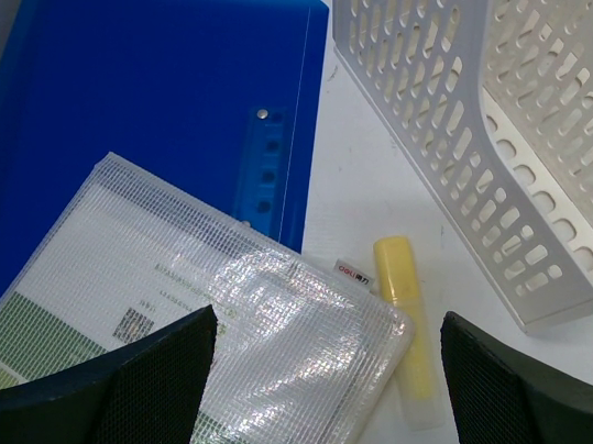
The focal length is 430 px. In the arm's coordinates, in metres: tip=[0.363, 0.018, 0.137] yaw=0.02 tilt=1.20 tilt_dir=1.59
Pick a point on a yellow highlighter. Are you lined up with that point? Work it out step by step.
Yellow highlighter: pixel (418, 387)
Spot straight below the gripper: (333, 355)
Error right in the picture ≈ 0.051 m
Error up in the picture ≈ -0.018 m
Picture right, in the arm's axes = (cos(yaw), sin(yaw)) = (cos(0.02), sin(0.02)) = (1.000, 0.020)
Picture up, in the arm's axes = (-sin(yaw), cos(yaw)) = (-0.020, 1.000)
Move = error right * picture right + error up * picture up = 0.051 * (1.000, 0.020) + (-0.018) * (-0.020, 1.000) = (0.051, -0.017) m
Goal = tip + move = (0.363, 0.018) + (0.051, -0.017) = (0.414, 0.001) m
Distance to move = sqrt(0.051^2 + (-0.017)^2) = 0.054 m
Lined up (within 0.02 m)? 0.054 >= 0.02, so no
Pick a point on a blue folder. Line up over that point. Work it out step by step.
Blue folder: pixel (196, 88)
Spot straight below the gripper: (333, 355)
Error right in the picture ≈ -0.102 m
Error up in the picture ≈ 0.190 m
Picture right, in the arm's axes = (cos(yaw), sin(yaw)) = (cos(0.02), sin(0.02)) = (1.000, 0.020)
Picture up, in the arm's axes = (-sin(yaw), cos(yaw)) = (-0.020, 1.000)
Move = error right * picture right + error up * picture up = -0.102 * (1.000, 0.020) + 0.190 * (-0.020, 1.000) = (-0.106, 0.188) m
Goal = tip + move = (0.363, 0.018) + (-0.106, 0.188) = (0.257, 0.206) m
Distance to move = sqrt((-0.106)^2 + 0.188^2) = 0.216 m
Already lined up (within 0.02 m)? 0.216 >= 0.02, so no
